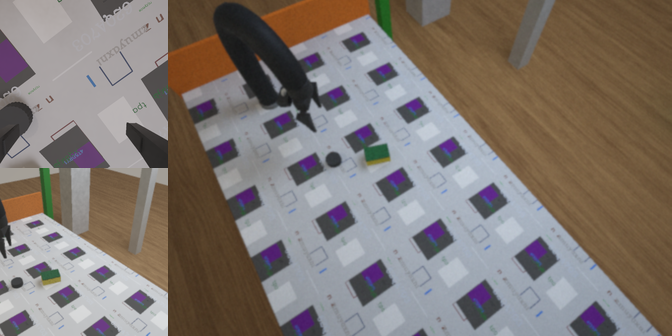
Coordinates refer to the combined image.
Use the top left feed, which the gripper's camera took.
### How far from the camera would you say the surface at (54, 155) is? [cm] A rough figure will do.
Close to 27 cm.

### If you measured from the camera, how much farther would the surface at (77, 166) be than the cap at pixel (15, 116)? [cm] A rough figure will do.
About 6 cm.

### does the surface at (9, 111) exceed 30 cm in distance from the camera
no

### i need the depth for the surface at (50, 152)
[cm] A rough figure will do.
It's 27 cm away.

